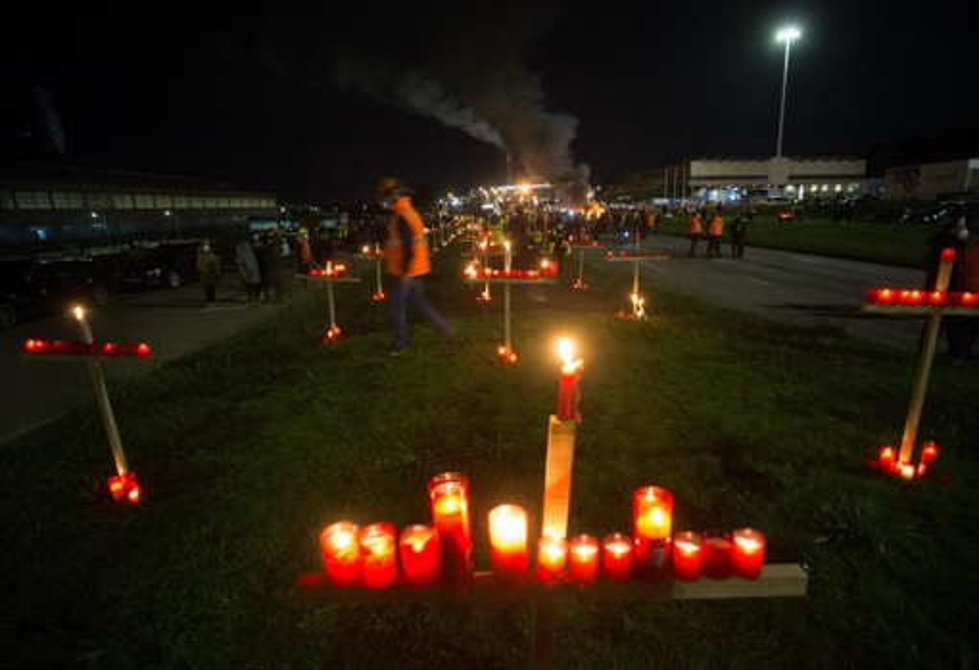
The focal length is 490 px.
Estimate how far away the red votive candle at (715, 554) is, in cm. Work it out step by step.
Endpoints: (718, 534), (716, 579)
Physical span ≈ 18.6 cm
Span in the image = √((718 - 716)² + (579 - 534)²) = 45 px
Distance from the camera = focal length · physical span / span in the image = 490 · 18.6 / 45 = 202.5 cm
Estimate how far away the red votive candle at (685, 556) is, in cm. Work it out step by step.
Endpoints: (688, 531), (686, 581)
Physical span ≈ 20.1 cm
Span in the image = √((688 - 686)² + (581 - 531)²) = 50 px
Distance from the camera = focal length · physical span / span in the image = 490 · 20.1 / 50 = 197.0 cm
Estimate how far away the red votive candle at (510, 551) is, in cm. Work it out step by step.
Endpoints: (507, 503), (510, 588)
Physical span ≈ 33.9 cm
Span in the image = √((510 - 507)² + (588 - 503)²) = 85 px
Distance from the camera = focal length · physical span / span in the image = 490 · 33.9 / 85 = 195.4 cm
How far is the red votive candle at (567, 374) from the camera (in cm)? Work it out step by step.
Endpoints: (569, 337), (569, 420)
Physical span ≈ 31.7 cm
Span in the image = 420 - 337 = 83 px
Distance from the camera = focal length · physical span / span in the image = 490 · 31.7 / 83 = 187.1 cm
